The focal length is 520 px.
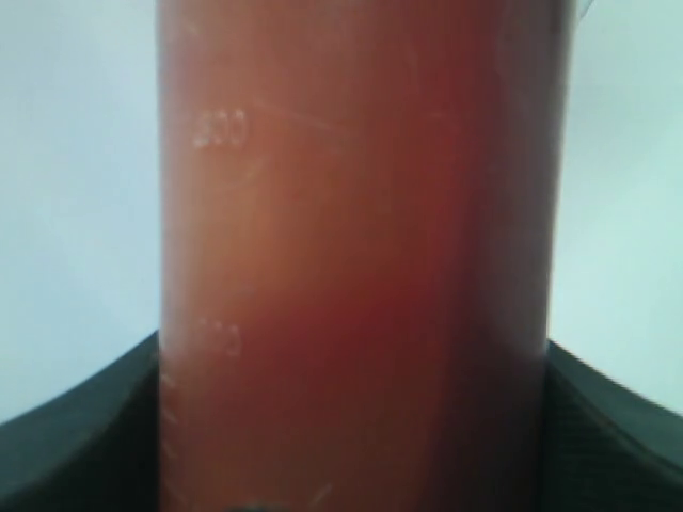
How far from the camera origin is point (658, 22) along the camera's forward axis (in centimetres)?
43.0

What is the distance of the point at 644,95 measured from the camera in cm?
42.2

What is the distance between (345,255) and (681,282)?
1.185 ft

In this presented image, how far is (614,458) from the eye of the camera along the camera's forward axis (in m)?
0.077

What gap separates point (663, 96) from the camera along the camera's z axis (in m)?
0.406

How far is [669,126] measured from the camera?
0.394m

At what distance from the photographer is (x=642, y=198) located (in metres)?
0.395

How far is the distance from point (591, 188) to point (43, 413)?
1.448ft

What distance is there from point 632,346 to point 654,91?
20.0cm

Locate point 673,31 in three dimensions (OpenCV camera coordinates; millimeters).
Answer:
(262, -158, 416)

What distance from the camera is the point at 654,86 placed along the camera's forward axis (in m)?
0.415

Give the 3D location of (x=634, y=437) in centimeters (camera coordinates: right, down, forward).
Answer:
(4.1, 2.9, 7.5)

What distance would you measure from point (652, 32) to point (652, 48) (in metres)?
0.016

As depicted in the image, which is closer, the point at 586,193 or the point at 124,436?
the point at 124,436

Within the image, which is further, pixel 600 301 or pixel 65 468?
pixel 600 301

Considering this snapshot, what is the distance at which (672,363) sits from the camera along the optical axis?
0.342m

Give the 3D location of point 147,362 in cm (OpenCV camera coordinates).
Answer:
(-3.5, 2.4, 9.8)

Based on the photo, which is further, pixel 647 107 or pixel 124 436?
pixel 647 107

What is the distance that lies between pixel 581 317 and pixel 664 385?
0.255ft

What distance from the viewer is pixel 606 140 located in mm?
439
